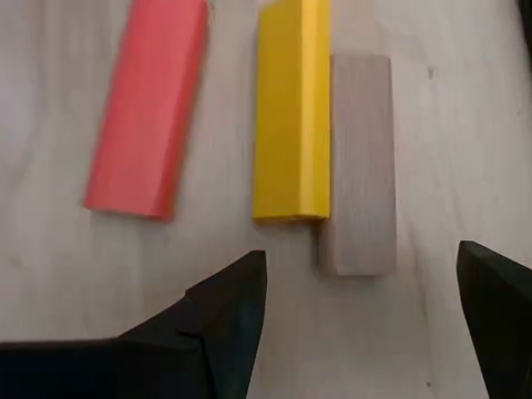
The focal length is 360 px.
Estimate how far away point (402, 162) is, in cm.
12.7
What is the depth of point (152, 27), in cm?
10.5
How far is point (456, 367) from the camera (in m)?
0.12
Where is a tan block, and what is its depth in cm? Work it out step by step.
Pixel: (359, 161)
Opposite edges: (356, 54), (356, 275)
Size in pixels = 275 − 54 = 221 px
Physical size ≈ 6.9 cm
Distance = focal length × physical size / size in pixels = 360 × 6.9 / 221 = 11.2 cm
